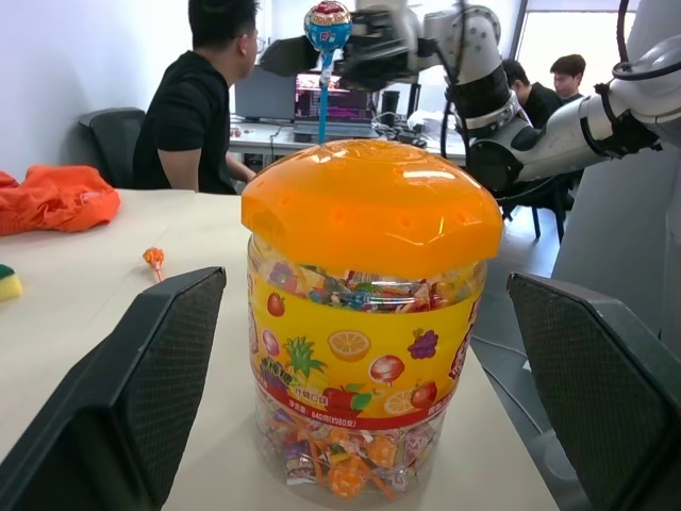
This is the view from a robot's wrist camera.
In this picture, how far from the camera is point (483, 174)? Tell me briefly.
In this image, the depth of point (483, 174) is roughly 48.2 cm.

Point (570, 118) vs point (610, 467): is the first one nearer the camera?
no

How far is point (638, 324) from me, looking through this camera? Tell me briefly.
From the viewpoint of this photo, point (638, 324) is 6.9 cm away.

Point (181, 133) or point (350, 265), farther from camera? Tell me briefly.
As for point (181, 133) and point (350, 265), the farther away is point (181, 133).

How far is point (610, 467) located from point (616, 128)? Tell me briefly.
Point (616, 128) lies at a distance from point (610, 467) of about 40.5 cm.

From the camera, how far is point (616, 128)? Tell me briefly.
From where the picture was taken, point (616, 128) is about 37.8 cm away.

